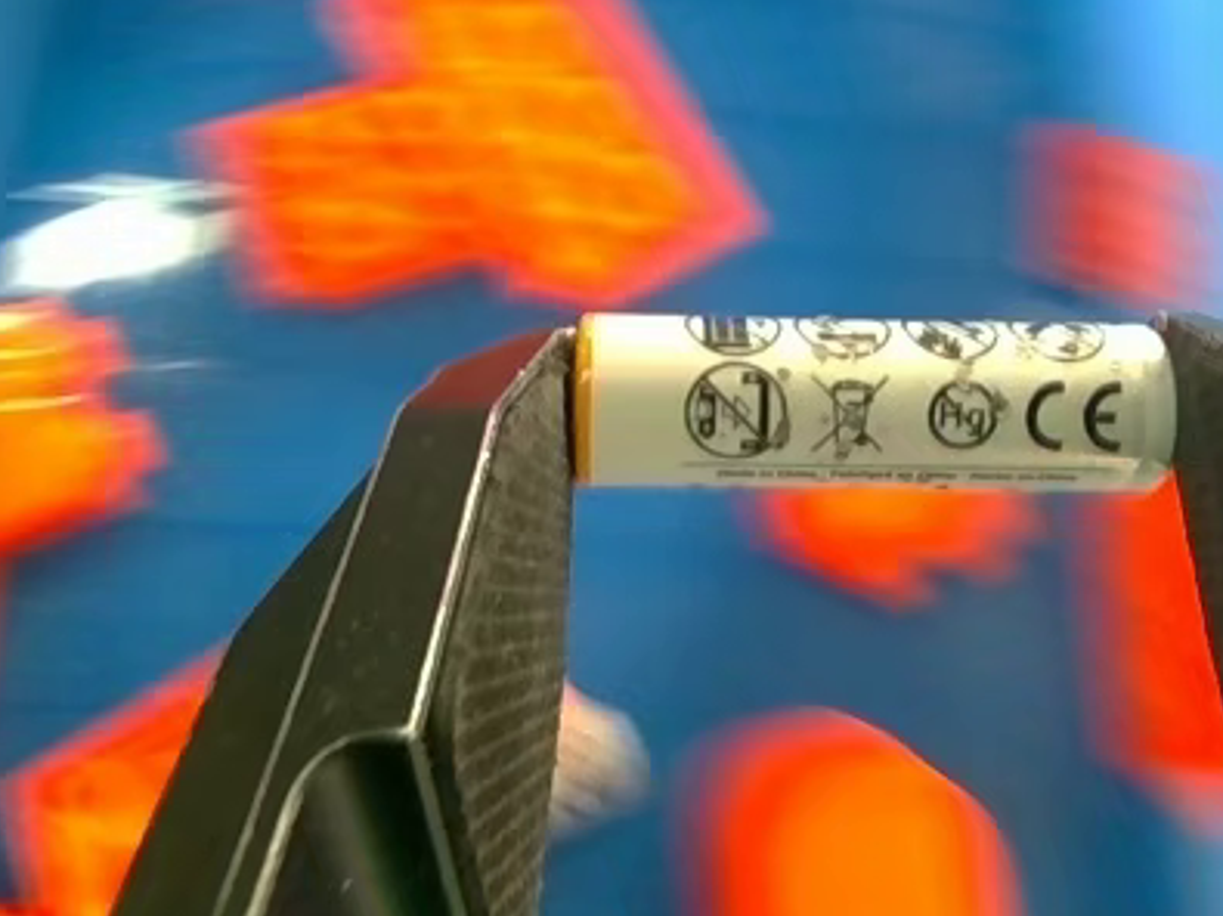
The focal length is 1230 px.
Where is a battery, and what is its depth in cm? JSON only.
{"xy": [874, 403], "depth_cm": 9.5}
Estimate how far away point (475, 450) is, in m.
0.08
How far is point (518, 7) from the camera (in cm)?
19.9
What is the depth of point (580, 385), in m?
0.10
